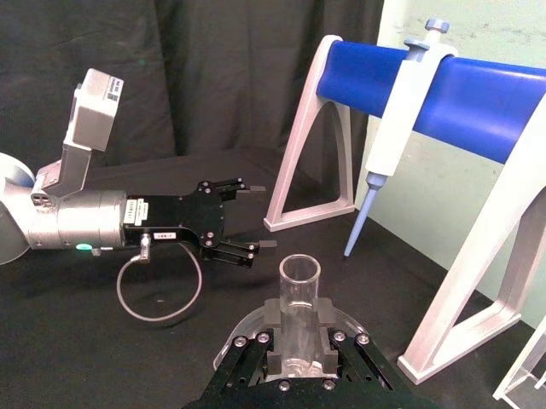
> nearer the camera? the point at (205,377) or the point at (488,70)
The point at (488,70).
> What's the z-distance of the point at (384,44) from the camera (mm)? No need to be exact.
805 mm.
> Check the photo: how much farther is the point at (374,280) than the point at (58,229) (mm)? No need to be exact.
143 mm.
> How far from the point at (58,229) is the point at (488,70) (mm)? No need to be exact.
385 mm.
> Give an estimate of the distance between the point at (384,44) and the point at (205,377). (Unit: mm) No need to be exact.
811 mm.
